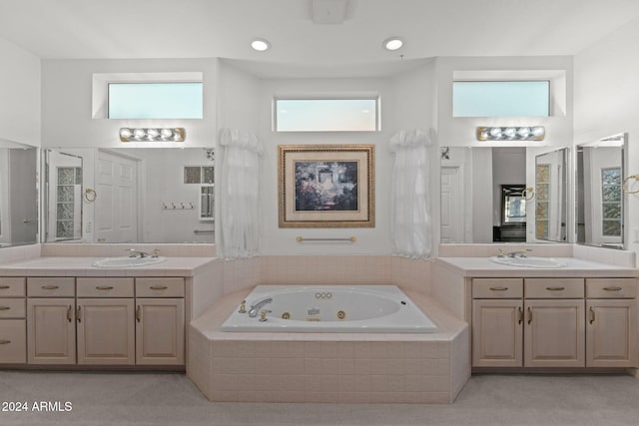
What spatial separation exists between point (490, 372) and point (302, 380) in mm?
1508

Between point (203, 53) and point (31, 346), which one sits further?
point (203, 53)

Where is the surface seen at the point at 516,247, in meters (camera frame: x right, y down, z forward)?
(1.87, 0.33, 3.15)

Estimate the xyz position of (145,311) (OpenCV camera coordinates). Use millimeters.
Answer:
(-1332, 756, 2537)

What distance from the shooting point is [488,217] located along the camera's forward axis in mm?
3158

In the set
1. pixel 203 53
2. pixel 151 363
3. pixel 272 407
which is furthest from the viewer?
pixel 203 53

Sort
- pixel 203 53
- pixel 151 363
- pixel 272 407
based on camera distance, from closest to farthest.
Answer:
pixel 272 407 < pixel 151 363 < pixel 203 53

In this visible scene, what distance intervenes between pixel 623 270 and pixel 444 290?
128 centimetres

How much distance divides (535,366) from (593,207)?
1.51 meters

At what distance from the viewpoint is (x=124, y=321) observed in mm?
2537

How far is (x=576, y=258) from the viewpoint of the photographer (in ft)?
10.00

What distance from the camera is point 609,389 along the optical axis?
2.38 metres

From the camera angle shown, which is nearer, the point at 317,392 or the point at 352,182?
the point at 317,392

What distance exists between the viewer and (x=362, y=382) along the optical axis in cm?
217

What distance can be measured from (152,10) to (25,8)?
946mm

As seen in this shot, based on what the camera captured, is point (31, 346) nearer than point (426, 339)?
No

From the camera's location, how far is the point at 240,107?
3352 mm

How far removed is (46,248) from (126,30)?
7.08 ft

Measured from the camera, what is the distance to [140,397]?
7.48 feet

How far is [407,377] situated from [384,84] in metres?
2.80

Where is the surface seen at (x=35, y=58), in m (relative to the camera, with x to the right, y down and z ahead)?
(-2.66, -1.45, 3.11)

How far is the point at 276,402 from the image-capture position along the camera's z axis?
2188 millimetres

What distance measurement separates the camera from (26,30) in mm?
2752
